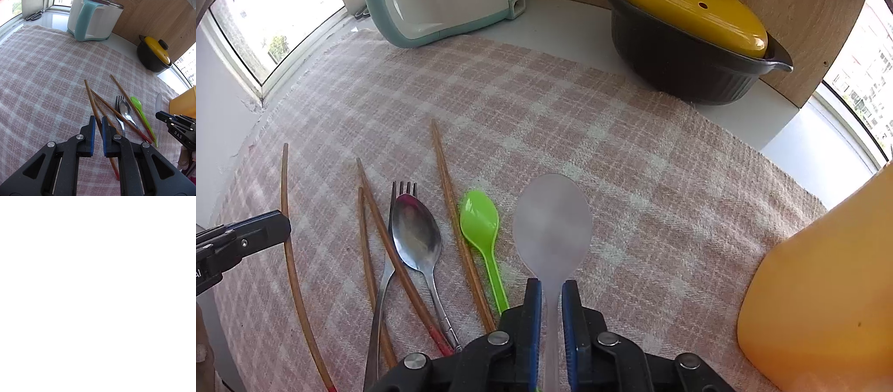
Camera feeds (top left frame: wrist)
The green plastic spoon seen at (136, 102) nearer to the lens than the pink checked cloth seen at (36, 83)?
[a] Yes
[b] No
b
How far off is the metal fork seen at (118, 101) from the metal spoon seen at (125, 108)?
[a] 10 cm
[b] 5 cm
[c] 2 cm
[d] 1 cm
c
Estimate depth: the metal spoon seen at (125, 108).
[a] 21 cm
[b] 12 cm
a
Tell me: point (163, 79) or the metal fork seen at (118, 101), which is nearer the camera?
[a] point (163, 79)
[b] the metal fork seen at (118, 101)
b
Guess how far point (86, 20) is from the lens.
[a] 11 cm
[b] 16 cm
b
